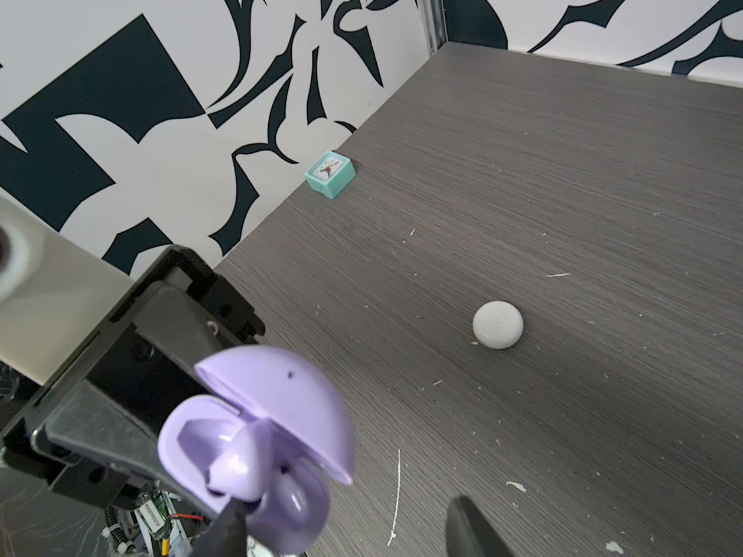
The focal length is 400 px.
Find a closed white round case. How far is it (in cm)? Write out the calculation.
Position in the image: (497, 323)
Edges: (472, 325), (524, 325)
Span in pixels = 524 − 472 = 52 px
Real span ≈ 5.1 cm
Distance from the camera = focal length × real span ÷ span in pixels = 400 × 5.1 ÷ 52 = 39.2 cm
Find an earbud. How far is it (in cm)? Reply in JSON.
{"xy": [238, 459], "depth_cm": 9.1}
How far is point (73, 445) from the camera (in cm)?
13.2
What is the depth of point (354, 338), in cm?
48.3
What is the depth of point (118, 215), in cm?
59.1
